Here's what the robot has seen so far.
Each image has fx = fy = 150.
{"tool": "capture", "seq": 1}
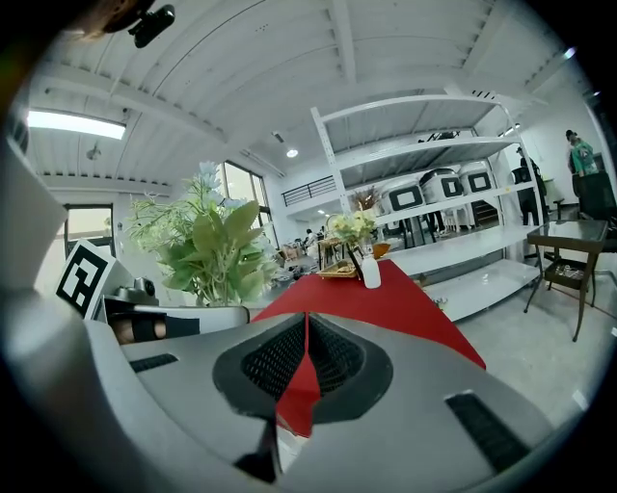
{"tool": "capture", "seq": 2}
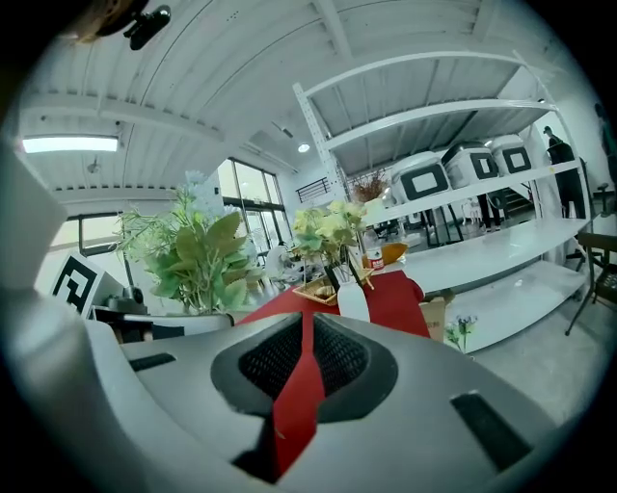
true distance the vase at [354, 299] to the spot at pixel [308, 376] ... 169 millimetres
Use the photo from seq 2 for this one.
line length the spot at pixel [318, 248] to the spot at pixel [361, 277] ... 245 millimetres
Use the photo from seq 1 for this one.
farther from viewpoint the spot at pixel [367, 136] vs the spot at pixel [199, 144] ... The spot at pixel [199, 144]
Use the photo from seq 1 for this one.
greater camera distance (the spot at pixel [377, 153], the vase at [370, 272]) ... The spot at pixel [377, 153]
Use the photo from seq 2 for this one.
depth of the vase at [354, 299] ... 283 millimetres
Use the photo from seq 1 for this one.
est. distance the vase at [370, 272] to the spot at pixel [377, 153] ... 802 millimetres
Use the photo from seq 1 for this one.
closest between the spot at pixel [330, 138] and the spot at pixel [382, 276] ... The spot at pixel [382, 276]
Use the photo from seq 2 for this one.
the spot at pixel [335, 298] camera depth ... 411 millimetres
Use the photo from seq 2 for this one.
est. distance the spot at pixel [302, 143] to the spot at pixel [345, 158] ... 5384 millimetres
